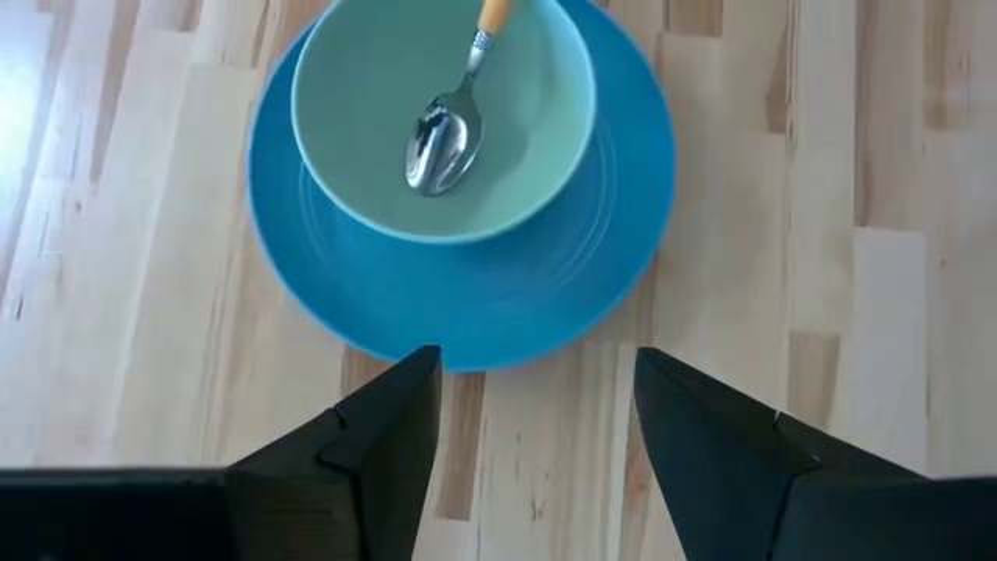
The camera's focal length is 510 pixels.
Relative to the photo, should the metal spoon at (444,141) be pushed down or up so it arrives at the plate at (496,298)? down
In this photo, is the metal spoon at (444,141) on the right or the left side of the gripper? left
Is the plate at (496,298) positioned to the left of the end effector? Answer yes or no. yes
